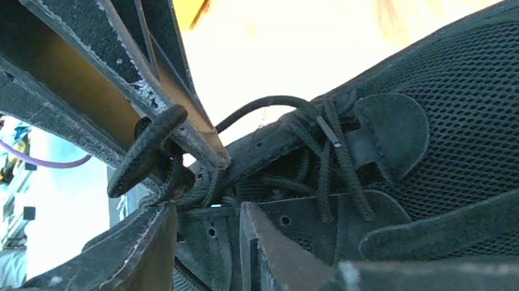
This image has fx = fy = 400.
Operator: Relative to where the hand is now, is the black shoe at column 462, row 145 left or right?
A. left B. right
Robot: B
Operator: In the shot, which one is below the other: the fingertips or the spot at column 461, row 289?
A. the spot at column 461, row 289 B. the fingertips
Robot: A
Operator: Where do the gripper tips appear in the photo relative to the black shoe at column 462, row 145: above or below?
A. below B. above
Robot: A
